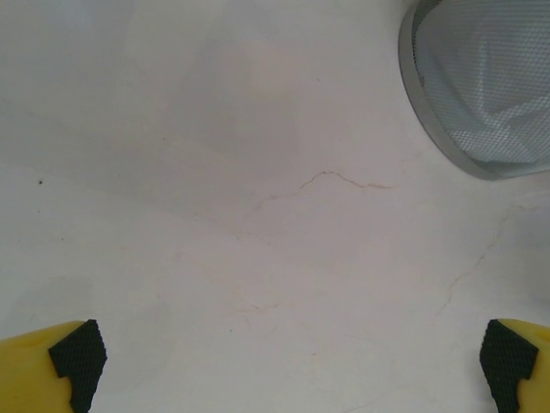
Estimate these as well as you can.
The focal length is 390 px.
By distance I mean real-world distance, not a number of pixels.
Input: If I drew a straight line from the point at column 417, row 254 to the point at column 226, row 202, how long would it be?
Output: 171mm
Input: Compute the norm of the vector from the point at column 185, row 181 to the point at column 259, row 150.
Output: 59mm
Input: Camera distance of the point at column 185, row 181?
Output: 238mm
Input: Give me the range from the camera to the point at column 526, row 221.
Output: 406mm
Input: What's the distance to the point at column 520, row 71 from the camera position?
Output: 271mm
